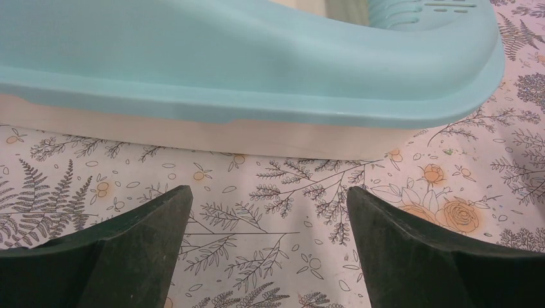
Am I right that point column 255, row 240 is closer to the camera than point column 74, row 13, or not?
[a] Yes
[b] No
Answer:
[b]
What's the z-distance of point column 245, row 15 from the camera?
[a] 0.131 meters
[b] 0.275 meters
[c] 0.062 meters
Answer:
[a]
How far into the scene is point column 23, row 154, counting from the camera?
[a] 0.516 meters
[b] 0.239 meters
[c] 1.113 meters
[d] 2.399 meters
Answer:
[b]
Where along the depth axis is point column 149, row 210, counting from the camera?
[a] 0.105 meters
[b] 0.065 meters
Answer:
[a]
How far back from the lens is point column 286, row 288?
[a] 0.189 meters
[b] 0.297 meters
[c] 0.465 meters
[d] 0.728 meters
Answer:
[a]
